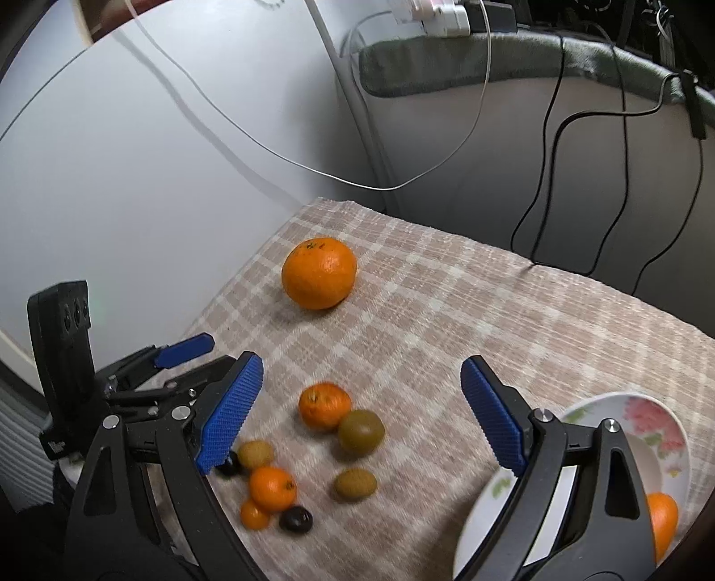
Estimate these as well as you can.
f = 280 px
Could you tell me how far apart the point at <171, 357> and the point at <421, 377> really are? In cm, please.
Best guess: 21.0 cm.
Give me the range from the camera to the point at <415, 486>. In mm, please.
It's 144 mm away.
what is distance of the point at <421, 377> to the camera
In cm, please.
Maybe 19.5 cm.
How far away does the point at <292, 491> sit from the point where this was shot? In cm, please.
Maybe 14.9 cm.
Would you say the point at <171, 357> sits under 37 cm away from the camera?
yep
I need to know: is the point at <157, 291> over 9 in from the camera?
yep
